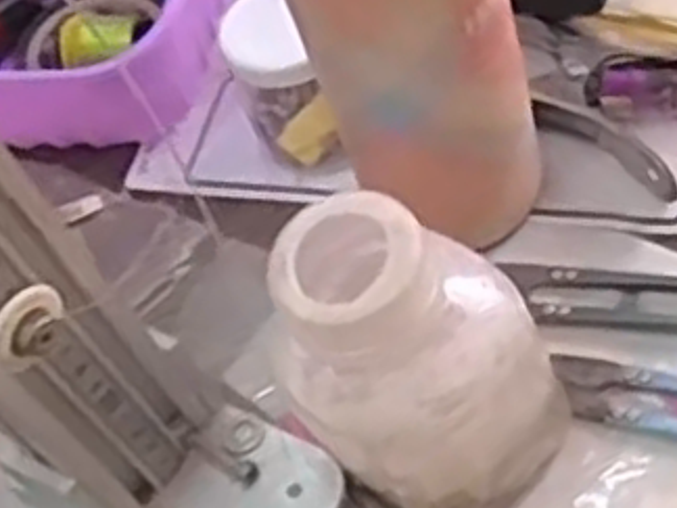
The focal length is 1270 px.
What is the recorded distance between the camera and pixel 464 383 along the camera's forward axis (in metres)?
0.337

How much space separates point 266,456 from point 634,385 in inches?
4.56

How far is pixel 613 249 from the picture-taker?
0.437 meters

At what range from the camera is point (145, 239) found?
49.0 centimetres

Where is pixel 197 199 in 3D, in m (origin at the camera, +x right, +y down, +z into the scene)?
(-0.050, -0.021, 0.496)

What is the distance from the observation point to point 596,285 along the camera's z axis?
43.0 centimetres

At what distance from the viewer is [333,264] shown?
373mm

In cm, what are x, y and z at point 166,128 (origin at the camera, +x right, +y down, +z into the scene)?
(-6.3, -4.8, 50.9)

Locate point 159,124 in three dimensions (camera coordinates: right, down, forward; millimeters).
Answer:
(-65, -50, 506)

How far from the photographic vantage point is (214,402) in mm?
419

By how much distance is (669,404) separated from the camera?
40.0cm

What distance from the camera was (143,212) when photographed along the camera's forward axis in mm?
492

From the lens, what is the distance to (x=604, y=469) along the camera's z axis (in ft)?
1.306
